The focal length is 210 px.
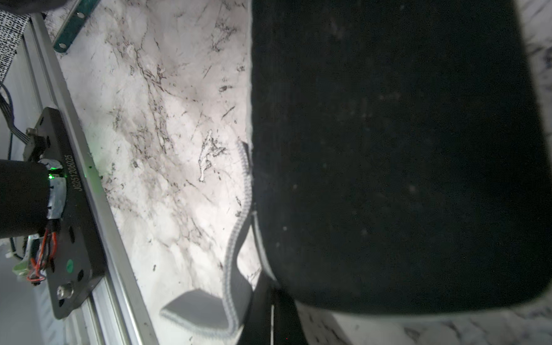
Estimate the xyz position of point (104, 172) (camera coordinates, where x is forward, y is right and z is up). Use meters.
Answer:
(0.188, -0.157, 0.000)

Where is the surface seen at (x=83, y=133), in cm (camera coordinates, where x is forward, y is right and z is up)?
(21.2, -19.9, 3.7)

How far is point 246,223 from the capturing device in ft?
0.310

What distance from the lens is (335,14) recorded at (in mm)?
83

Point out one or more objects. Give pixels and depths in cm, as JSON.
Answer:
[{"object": "black mounting plate", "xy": [77, 215], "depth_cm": 17.4}]

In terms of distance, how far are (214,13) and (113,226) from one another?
0.175 metres

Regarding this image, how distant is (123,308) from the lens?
0.158 meters

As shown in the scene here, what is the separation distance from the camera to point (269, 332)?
0.064 m

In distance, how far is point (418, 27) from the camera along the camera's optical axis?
0.074 m

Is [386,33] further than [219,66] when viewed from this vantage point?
No

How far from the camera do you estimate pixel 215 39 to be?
14.0cm

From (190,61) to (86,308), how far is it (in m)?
0.209

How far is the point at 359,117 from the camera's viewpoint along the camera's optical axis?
0.255 ft

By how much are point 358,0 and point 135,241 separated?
0.196m

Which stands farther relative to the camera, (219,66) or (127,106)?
(127,106)

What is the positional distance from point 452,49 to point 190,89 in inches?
5.66

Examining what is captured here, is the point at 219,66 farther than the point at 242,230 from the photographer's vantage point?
Yes

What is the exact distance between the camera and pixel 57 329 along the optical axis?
192 mm
